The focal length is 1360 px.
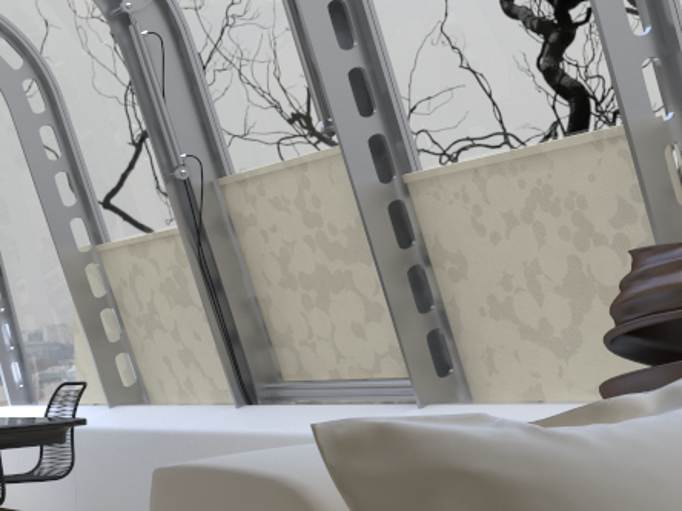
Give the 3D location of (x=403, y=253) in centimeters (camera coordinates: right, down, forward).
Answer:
(27, 0, 592)

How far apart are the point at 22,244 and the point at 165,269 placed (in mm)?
2038

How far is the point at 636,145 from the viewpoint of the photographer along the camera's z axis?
4577 millimetres

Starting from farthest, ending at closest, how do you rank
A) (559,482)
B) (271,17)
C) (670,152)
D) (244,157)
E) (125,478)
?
(125,478) → (244,157) → (271,17) → (670,152) → (559,482)

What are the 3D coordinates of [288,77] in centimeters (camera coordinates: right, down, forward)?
(-25, -84, 647)

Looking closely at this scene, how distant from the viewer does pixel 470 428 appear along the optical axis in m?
1.53

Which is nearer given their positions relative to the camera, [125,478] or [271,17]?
[271,17]

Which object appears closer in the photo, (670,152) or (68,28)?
(670,152)

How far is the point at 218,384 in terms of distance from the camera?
7753mm

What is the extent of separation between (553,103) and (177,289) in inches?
126

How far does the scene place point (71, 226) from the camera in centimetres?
876

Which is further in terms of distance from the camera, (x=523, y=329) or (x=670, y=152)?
(x=523, y=329)

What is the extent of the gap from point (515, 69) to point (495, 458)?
157 inches

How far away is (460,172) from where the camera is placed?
5629mm

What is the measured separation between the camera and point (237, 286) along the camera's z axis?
713cm

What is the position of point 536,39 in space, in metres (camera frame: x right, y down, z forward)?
(0.73, -0.81, 5.19)

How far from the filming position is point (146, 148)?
7.70 meters

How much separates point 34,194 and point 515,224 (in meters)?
4.51

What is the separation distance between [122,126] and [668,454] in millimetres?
6625

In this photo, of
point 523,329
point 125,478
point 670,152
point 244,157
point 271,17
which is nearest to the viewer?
point 670,152

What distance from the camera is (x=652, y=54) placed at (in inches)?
183

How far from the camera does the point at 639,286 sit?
12.0ft

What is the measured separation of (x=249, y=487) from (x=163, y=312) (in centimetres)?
625
